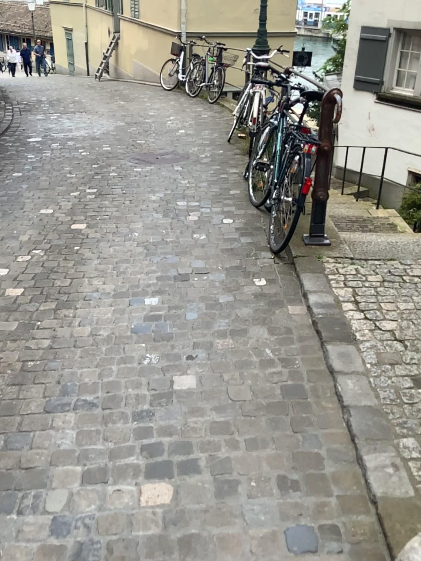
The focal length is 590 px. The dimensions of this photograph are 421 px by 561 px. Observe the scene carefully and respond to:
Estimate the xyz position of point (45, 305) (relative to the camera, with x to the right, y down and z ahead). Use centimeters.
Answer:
(-89, 13, 315)

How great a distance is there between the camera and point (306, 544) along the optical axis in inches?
67.7

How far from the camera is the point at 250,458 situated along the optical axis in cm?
205

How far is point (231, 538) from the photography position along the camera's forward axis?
5.72 ft

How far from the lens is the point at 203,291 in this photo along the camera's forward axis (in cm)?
328

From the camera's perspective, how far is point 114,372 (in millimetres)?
2560

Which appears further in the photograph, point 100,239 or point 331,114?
point 100,239

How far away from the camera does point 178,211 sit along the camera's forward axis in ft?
15.3

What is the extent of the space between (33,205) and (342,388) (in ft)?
10.9

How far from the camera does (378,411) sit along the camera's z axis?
223 cm

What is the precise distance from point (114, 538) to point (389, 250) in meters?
2.61

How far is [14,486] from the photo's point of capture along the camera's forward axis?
6.37ft

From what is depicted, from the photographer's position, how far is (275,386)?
2.44m

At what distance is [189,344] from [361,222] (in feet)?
7.09

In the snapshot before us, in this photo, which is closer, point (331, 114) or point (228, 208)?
point (331, 114)

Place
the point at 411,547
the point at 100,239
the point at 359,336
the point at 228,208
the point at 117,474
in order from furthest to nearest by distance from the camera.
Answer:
the point at 228,208, the point at 100,239, the point at 359,336, the point at 117,474, the point at 411,547

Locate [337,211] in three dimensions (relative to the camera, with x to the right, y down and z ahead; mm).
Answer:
(1009, -554, 4705)

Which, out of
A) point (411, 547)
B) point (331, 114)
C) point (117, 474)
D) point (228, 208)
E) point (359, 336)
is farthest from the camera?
point (228, 208)

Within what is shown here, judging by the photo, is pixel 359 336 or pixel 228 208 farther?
pixel 228 208

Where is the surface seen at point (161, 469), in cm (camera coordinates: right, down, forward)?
(-16, 64, 200)

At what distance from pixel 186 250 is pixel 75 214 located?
3.99 feet

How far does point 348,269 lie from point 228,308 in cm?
80

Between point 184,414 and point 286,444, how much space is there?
1.37ft
